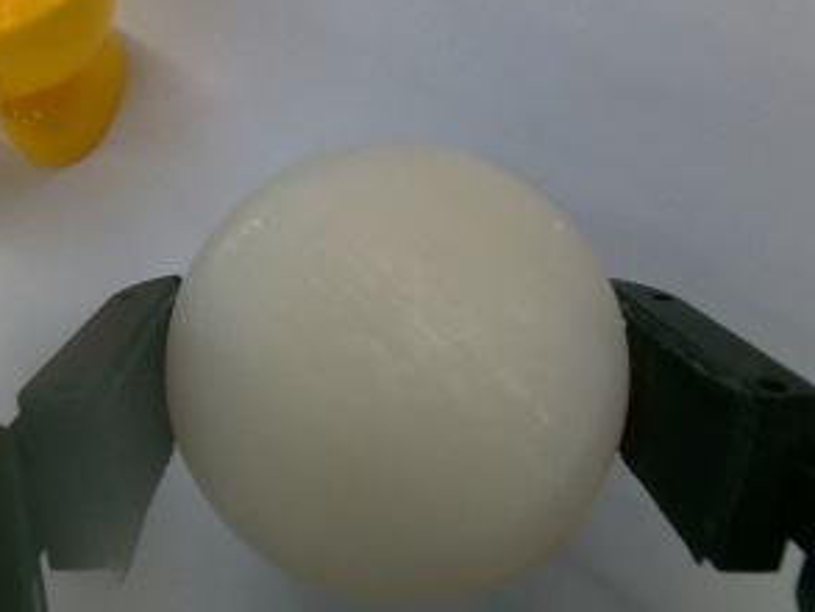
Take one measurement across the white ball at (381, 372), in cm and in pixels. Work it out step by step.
Actual size ≈ 6.1 cm
Opposite edges: (168, 372), (627, 372)
Apparent size = 627 - 168 = 459 px
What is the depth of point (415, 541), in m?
0.07
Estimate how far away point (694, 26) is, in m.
0.17
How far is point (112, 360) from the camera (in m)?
0.07
